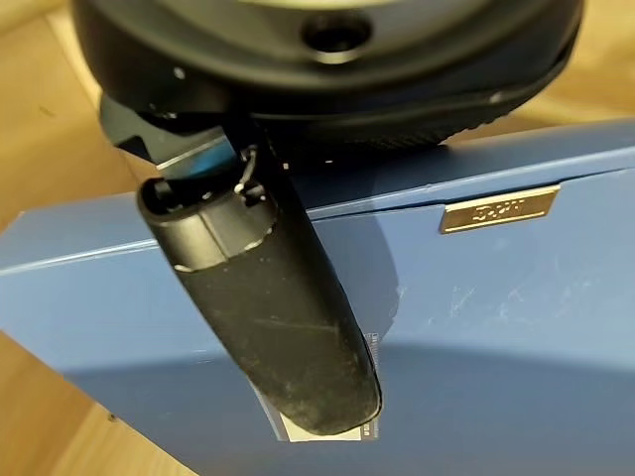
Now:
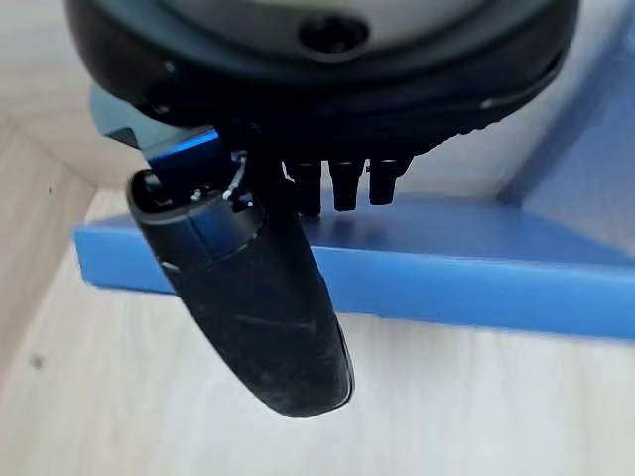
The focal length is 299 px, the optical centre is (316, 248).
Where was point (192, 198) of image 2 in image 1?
on the gripper
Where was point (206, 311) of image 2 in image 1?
on the gripper
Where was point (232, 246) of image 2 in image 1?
on the gripper
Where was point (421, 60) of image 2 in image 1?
on the gripper
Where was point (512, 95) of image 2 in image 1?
on the gripper
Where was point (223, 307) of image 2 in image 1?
on the gripper
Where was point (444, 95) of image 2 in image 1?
on the gripper
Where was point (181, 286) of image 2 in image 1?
on the gripper
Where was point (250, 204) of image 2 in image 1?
on the gripper
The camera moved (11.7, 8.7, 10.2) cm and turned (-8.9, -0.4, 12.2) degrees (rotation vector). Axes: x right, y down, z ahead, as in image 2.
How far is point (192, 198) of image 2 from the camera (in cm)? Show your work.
Same point in image 1: it moves with the camera, so can't triangulate
Estimated depth ≈ 5.6 cm
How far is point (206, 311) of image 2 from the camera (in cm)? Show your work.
Same point in image 1: it moves with the camera, so can't triangulate
Estimated depth ≈ 6.4 cm
